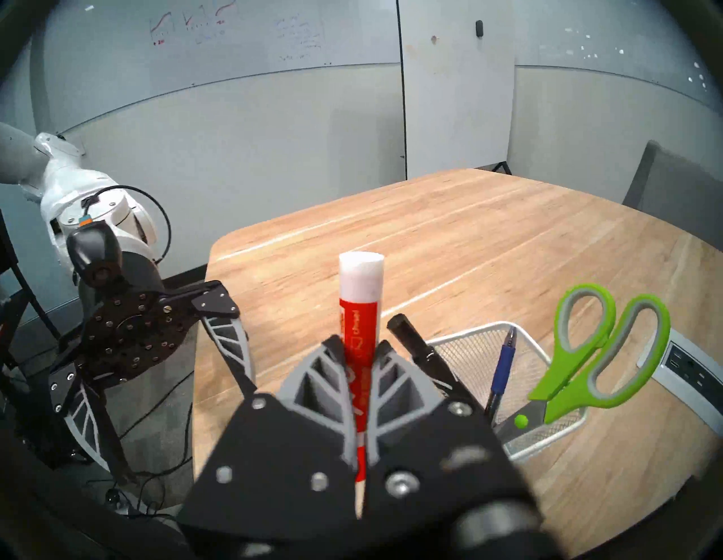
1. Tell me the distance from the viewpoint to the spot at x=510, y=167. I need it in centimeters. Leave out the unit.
258.1
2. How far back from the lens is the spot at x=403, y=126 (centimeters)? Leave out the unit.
214.9
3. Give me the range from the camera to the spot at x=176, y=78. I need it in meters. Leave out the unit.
1.313
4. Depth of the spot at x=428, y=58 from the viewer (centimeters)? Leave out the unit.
173.9
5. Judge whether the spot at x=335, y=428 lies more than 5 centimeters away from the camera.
yes
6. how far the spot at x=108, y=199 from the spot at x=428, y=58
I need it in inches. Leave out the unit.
86.6
